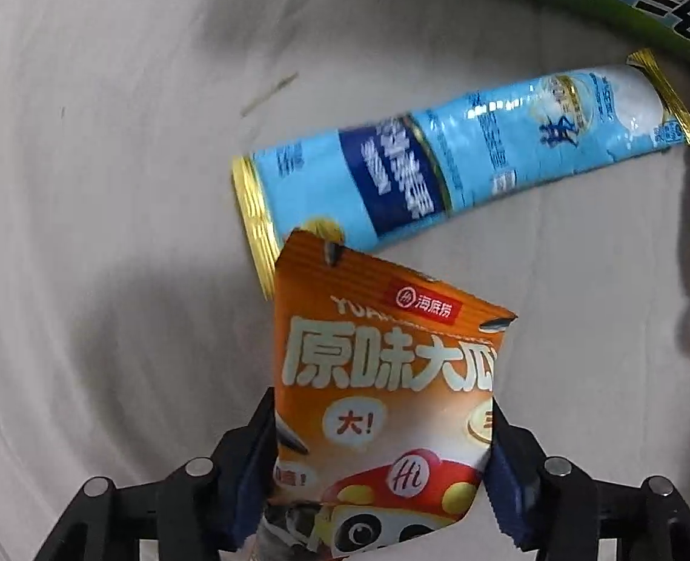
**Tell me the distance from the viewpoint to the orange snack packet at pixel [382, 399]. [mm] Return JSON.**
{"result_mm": 77}

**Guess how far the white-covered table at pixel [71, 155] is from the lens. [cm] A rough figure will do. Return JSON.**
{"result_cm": 12}

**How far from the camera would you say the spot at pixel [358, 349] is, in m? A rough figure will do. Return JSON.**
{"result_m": 0.08}

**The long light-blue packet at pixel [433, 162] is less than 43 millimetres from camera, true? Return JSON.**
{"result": false}

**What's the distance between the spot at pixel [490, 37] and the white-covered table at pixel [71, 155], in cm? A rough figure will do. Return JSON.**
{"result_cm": 17}

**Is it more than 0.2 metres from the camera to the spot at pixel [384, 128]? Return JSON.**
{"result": false}

